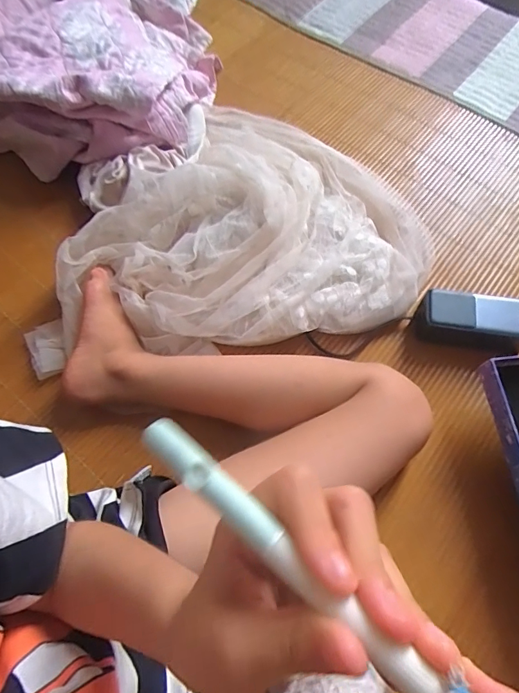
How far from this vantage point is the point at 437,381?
1.699 feet

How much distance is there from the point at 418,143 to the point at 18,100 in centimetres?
60.6

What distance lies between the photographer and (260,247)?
0.511m

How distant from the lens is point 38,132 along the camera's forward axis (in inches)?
24.76

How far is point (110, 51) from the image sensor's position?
2.051 feet

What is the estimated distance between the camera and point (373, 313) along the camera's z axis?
51.8cm

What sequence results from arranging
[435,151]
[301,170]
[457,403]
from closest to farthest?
[457,403], [301,170], [435,151]

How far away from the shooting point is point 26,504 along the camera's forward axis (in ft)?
0.808

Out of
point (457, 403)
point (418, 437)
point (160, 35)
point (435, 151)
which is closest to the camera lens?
point (418, 437)

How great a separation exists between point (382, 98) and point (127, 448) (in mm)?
695

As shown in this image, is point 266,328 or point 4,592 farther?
point 266,328

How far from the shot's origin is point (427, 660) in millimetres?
108

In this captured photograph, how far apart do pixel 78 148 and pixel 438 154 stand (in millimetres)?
567

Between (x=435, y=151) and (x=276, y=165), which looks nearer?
(x=276, y=165)

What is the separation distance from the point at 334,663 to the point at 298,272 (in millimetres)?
464

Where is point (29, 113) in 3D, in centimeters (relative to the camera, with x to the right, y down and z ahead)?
(-33.3, -33.7, 60.8)

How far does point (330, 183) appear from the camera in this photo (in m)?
0.614

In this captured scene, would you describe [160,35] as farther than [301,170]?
Yes

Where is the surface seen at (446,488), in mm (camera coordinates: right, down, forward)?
(210, 159, 464)

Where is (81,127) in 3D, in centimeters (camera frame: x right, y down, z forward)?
(-26.4, -32.6, 62.4)

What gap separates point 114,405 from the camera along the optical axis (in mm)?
503

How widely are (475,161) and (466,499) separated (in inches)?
20.53

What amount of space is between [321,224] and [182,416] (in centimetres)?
31.5
